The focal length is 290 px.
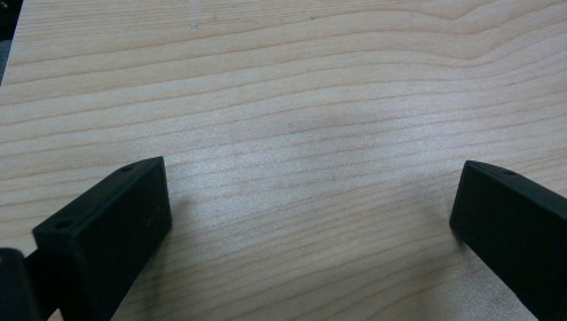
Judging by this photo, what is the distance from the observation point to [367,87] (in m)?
0.125

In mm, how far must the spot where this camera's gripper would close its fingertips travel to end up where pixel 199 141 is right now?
46

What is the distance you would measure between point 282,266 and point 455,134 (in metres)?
0.085

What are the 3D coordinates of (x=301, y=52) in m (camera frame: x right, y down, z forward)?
(0.008, -0.050, 0.133)

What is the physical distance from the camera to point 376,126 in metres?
0.117

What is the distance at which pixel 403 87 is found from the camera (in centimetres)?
12.5

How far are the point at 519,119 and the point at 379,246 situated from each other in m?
0.081

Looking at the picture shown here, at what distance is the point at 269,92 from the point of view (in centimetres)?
12.4

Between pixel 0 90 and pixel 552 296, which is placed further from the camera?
pixel 0 90

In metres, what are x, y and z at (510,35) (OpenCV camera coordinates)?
(0.107, -0.059, 0.136)

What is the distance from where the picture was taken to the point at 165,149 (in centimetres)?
11.4

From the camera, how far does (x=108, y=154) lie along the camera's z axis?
0.113 m

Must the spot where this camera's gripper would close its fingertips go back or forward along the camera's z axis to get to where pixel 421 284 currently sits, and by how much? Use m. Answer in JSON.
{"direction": "back", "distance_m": 0.019}

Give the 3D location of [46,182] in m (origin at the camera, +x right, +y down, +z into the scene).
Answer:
(-0.090, 0.008, 0.109)

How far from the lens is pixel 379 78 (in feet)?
0.416

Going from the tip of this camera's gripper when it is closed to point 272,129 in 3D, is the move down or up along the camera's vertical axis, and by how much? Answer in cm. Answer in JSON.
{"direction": "up", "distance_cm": 2.0}

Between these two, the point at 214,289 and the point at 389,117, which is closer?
the point at 214,289

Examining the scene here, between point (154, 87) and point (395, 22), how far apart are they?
0.117 metres

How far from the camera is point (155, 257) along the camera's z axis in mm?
97

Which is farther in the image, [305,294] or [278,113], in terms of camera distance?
[278,113]

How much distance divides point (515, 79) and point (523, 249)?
9.9 centimetres

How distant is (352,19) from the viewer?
141 millimetres

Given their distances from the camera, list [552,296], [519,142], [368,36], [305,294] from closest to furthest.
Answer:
[552,296] → [305,294] → [519,142] → [368,36]

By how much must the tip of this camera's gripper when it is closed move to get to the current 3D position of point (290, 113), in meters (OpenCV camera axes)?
(-0.007, -0.027, 0.007)

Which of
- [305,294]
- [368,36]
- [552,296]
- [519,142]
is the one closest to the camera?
[552,296]

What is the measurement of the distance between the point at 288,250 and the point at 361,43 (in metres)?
0.099

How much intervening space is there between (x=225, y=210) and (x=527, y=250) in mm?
84
